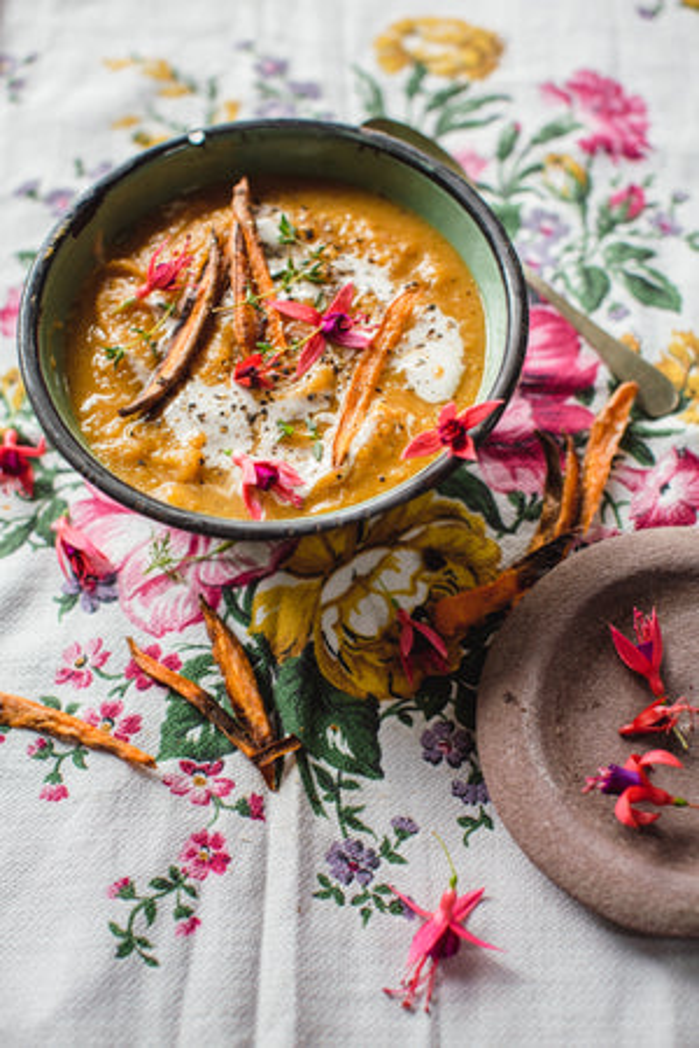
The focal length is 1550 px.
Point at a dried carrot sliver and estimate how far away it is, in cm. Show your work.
Pixel: (182, 336)
Opposite edges: (145, 411), (217, 238)
Size in pixels = √((217 − 145)² + (411 − 238)²) = 187 px
Physical size ≈ 5.9 cm
Distance = focal length × physical size / size in pixels = 1550 × 5.9 / 187 = 48.9 cm
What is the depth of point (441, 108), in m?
0.582
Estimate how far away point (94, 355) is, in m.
0.496
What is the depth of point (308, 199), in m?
0.526
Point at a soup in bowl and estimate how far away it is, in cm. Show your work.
Pixel: (269, 327)
Opposite edges: (26, 373), (520, 280)
Size in pixels = √((520 − 26)² + (373 − 280)²) = 503 px
Physical size ≈ 16.1 cm
Distance = focal length × physical size / size in pixels = 1550 × 16.1 / 503 = 49.6 cm
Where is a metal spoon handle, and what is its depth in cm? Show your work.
Pixel: (583, 324)
Opposite edges: (387, 117), (672, 411)
Size in pixels = √((672 − 387)² + (411 − 117)²) = 409 px
Physical size ≈ 13.8 cm
Distance = focal length × physical size / size in pixels = 1550 × 13.8 / 409 = 52.3 cm
